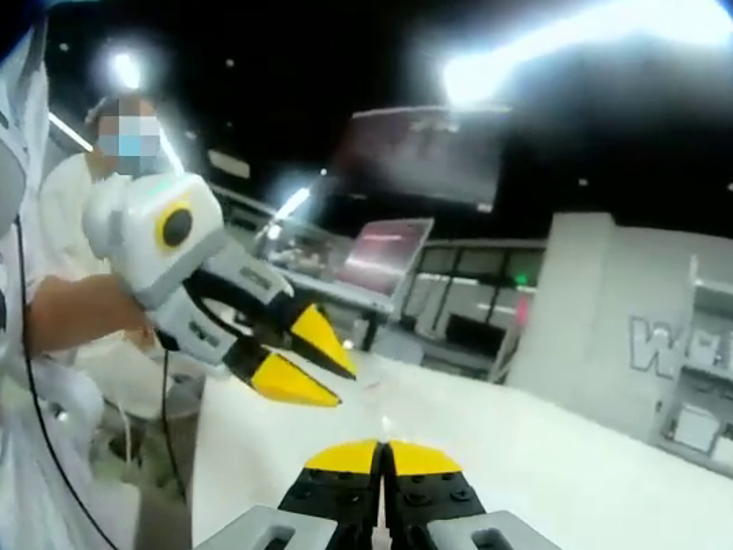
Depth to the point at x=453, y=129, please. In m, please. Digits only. 0.73
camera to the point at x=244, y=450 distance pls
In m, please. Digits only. 0.16
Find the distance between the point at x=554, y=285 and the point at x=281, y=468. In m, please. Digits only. 2.98
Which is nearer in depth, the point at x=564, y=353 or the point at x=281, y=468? point at x=281, y=468
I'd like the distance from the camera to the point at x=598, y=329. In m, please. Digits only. 2.06
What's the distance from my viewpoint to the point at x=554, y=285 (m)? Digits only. 2.44
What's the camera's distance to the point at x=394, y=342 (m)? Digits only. 2.45
